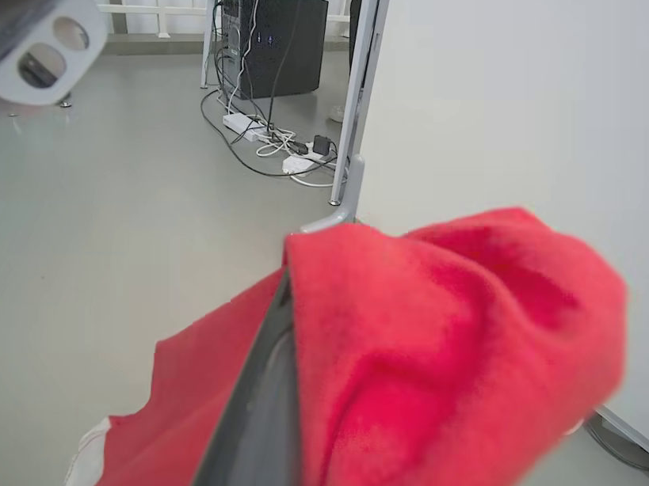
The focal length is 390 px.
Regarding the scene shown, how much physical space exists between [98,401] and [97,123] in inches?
50.26

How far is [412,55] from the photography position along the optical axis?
73.4 cm

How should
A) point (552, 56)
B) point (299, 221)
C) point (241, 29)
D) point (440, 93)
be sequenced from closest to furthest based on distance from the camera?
point (552, 56)
point (440, 93)
point (299, 221)
point (241, 29)

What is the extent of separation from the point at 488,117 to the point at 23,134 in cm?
157.7

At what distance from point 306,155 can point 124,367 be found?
0.960 meters

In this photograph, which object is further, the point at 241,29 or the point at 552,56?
the point at 241,29

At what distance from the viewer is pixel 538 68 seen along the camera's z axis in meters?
0.563

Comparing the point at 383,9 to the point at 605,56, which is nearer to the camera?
the point at 605,56

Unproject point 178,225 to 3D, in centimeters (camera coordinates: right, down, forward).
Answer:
(-38.5, -4.7, 102.2)

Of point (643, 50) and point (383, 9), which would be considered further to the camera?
point (383, 9)

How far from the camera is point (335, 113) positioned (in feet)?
6.546

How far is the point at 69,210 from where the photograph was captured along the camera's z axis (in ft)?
3.380

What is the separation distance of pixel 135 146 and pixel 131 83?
2.635 ft

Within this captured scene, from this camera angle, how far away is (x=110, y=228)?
984mm

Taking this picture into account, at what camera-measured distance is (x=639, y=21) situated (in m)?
0.452

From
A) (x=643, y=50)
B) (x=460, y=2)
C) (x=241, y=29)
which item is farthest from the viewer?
(x=241, y=29)

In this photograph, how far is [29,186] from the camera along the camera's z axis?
1108mm

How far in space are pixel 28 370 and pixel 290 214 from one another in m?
0.683

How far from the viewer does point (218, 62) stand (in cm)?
198.0

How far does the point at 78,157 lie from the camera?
127.6 cm

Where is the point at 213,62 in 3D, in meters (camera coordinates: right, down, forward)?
(-0.589, -0.953, 2.011)

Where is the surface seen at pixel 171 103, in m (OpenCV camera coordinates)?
(-0.711, -0.647, 1.775)

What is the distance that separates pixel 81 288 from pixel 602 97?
987 millimetres
